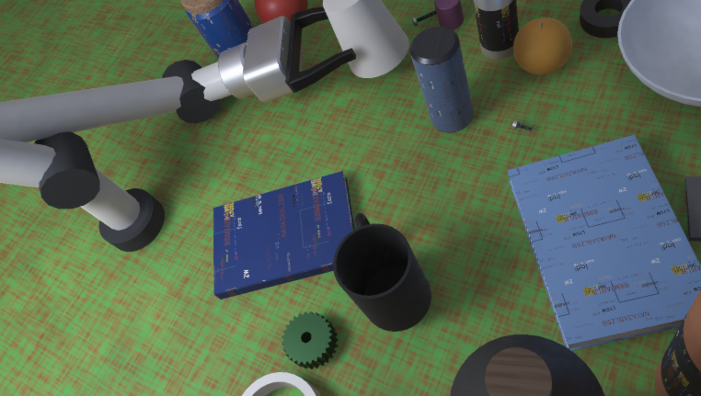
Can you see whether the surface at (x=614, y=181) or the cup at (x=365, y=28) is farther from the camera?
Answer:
The cup at (x=365, y=28)
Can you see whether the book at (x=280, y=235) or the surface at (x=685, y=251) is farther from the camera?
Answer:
The book at (x=280, y=235)
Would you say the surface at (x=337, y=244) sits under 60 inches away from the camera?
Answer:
Yes
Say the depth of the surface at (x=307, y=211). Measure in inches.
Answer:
About 28.1 inches
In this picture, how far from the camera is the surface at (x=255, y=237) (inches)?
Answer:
About 28.3 inches
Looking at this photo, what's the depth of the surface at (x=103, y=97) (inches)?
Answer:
About 28.0 inches
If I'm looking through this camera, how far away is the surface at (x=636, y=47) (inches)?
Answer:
About 26.9 inches
